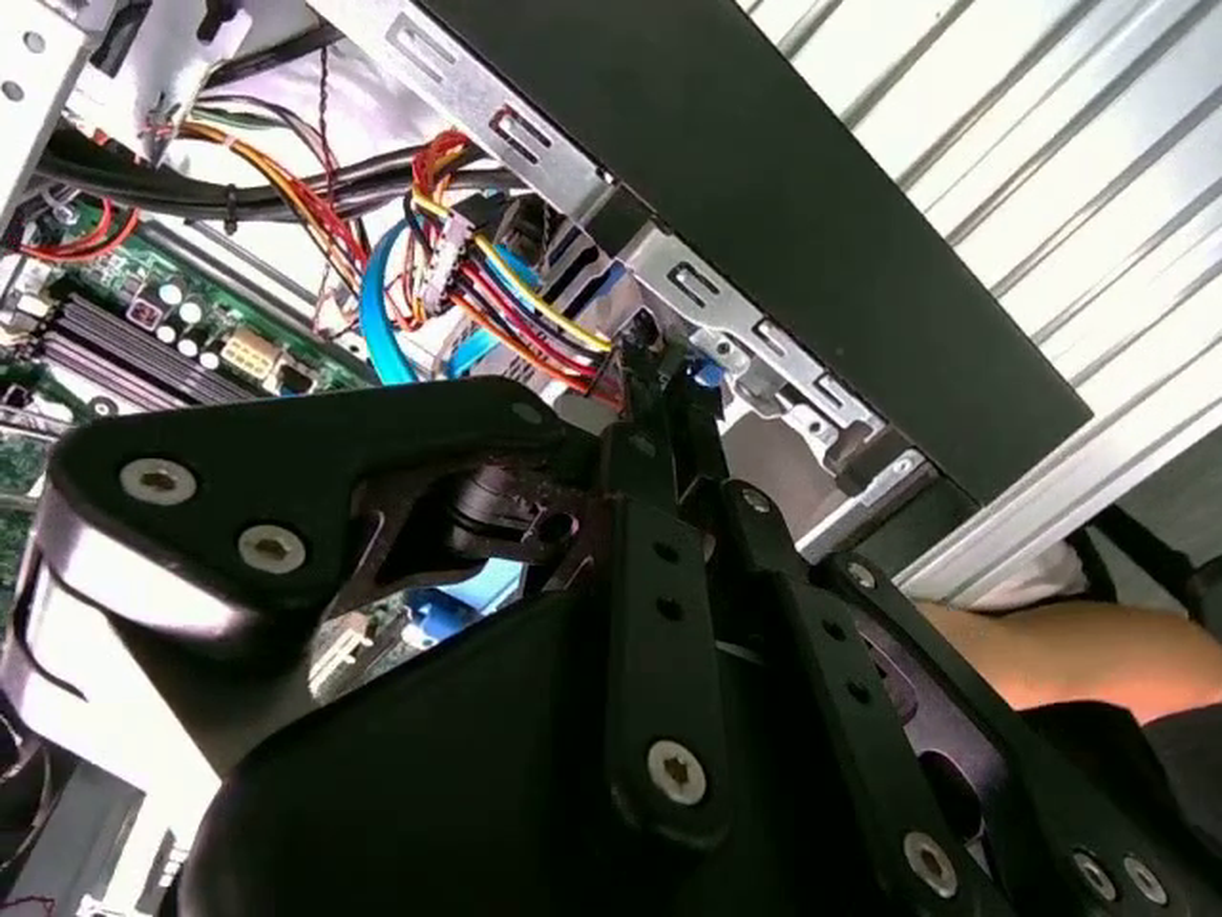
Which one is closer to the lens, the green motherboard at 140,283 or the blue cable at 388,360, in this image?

the blue cable

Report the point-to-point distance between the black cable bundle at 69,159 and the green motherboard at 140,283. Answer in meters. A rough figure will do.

Just about 0.11 m.

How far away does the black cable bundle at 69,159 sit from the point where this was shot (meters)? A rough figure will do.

Roughly 0.20 m.

